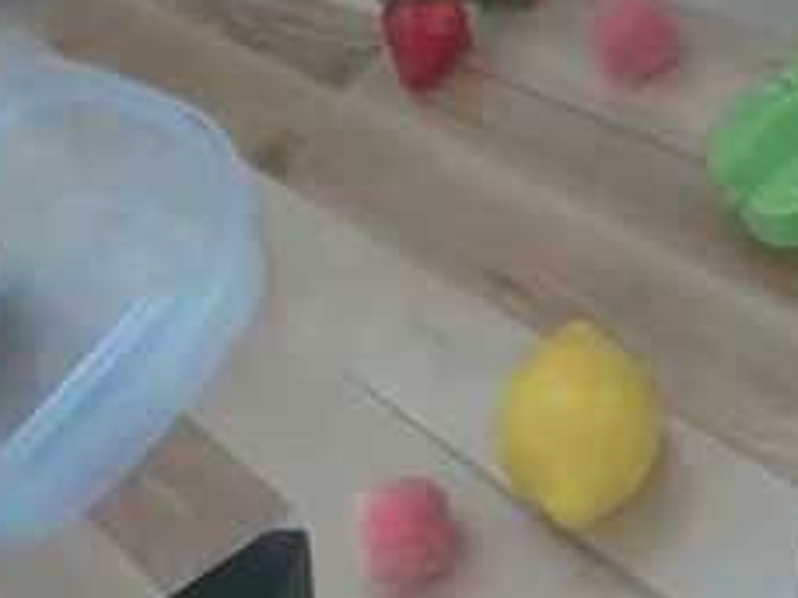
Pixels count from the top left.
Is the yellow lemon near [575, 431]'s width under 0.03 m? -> Nope.
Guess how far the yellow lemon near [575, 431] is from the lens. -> 0.287 m.
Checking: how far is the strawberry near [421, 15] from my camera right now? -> 0.406 m.
